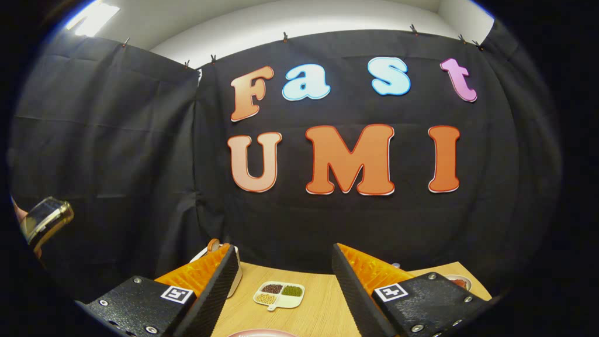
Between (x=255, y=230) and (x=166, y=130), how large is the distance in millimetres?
776

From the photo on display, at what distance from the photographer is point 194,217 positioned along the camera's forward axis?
35.30 inches

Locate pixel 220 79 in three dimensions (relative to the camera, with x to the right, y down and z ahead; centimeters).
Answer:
(-48.1, -63.2, 99.3)

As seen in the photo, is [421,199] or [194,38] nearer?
[421,199]

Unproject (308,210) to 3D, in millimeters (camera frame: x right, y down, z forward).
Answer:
(41, 202, 781)

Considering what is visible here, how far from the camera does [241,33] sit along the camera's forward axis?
3.229 feet

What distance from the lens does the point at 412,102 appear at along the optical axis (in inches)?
24.78

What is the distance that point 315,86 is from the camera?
2.557 ft

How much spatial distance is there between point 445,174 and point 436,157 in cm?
8.9

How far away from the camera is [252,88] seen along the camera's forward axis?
0.897 m

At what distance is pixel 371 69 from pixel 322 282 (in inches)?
39.72

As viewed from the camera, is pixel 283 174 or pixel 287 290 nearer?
pixel 287 290

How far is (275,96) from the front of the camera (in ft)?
2.760

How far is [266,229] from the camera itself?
85.5 cm

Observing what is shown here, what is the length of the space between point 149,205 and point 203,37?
1553 millimetres

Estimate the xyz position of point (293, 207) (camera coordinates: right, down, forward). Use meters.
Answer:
(-0.024, 0.191, 0.805)

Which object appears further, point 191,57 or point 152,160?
point 191,57

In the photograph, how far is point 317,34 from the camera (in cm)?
77.0

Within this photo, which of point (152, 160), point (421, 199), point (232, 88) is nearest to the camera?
point (421, 199)

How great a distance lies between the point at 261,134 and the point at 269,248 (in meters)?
0.630

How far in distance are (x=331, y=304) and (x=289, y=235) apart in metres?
0.421

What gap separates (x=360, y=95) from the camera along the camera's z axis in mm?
706

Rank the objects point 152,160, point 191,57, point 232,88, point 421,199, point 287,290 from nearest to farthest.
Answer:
1. point 287,290
2. point 421,199
3. point 152,160
4. point 232,88
5. point 191,57
